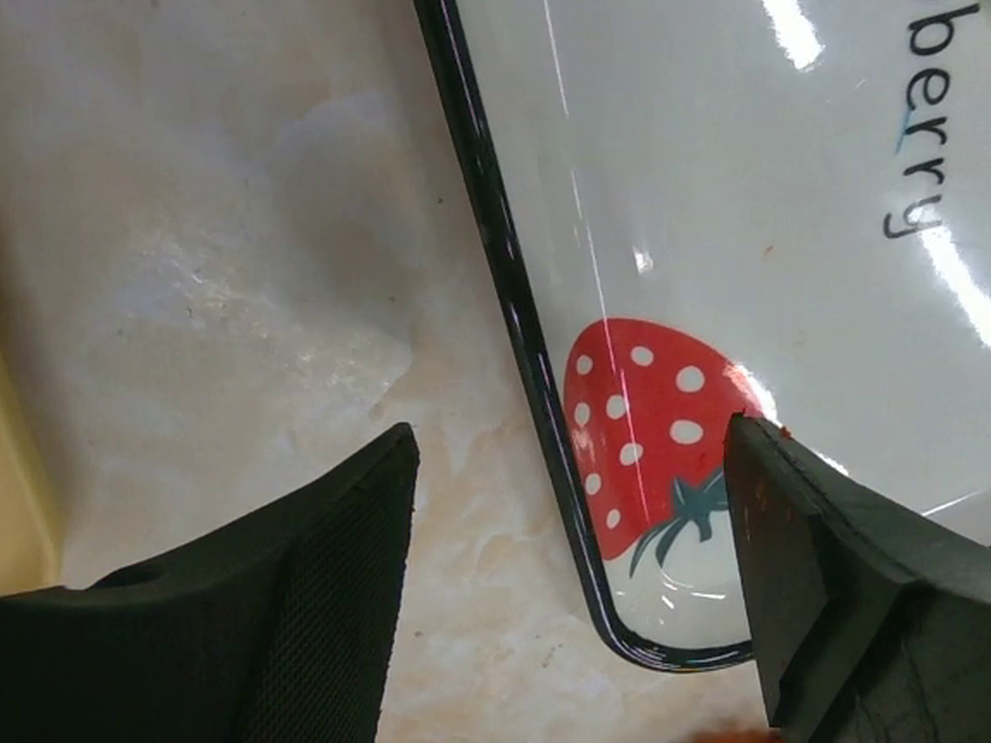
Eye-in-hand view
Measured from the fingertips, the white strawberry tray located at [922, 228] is 0.10m away.
